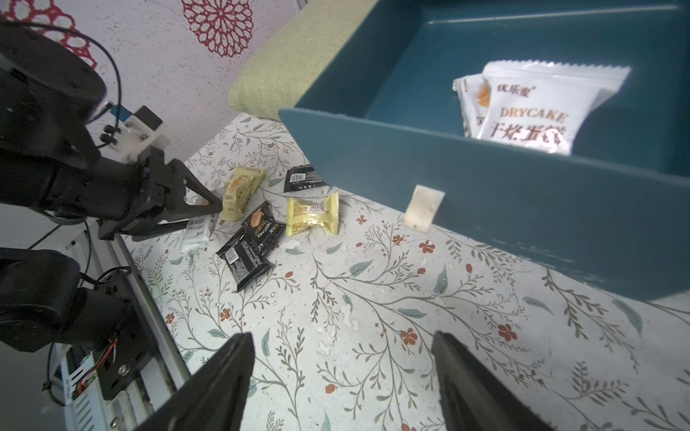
[request] Sideways direction to move the gripper away from the yellow crinkly packet seen at (307, 214)?
[reply] Right
[request] In the picture, would the black packet seen at (264, 229) be moved right or left to get to the white packet seen at (544, 96)?
[reply] Right
[request] versus the white packet seen at (544, 96), is the black packet seen at (264, 229) farther or closer in camera depth?
[reply] Farther
[request] Imagine someone sliding the white packet seen at (544, 96) over to the cushion seen at (293, 57). Right or left, in the image?
[reply] Left
